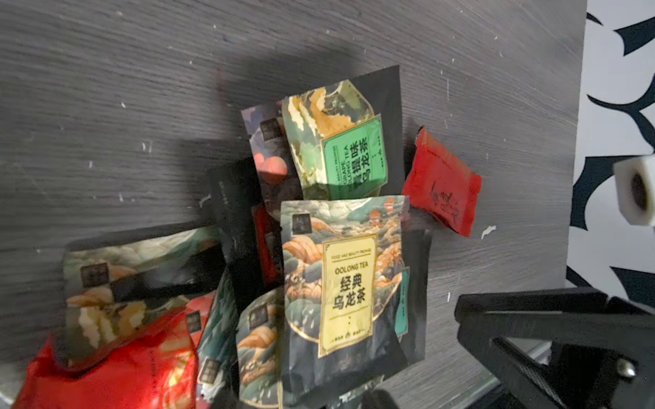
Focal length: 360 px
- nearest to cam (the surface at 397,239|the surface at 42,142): The surface at 42,142.
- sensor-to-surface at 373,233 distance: 6.8 inches.
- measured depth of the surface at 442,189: 11.6 inches.
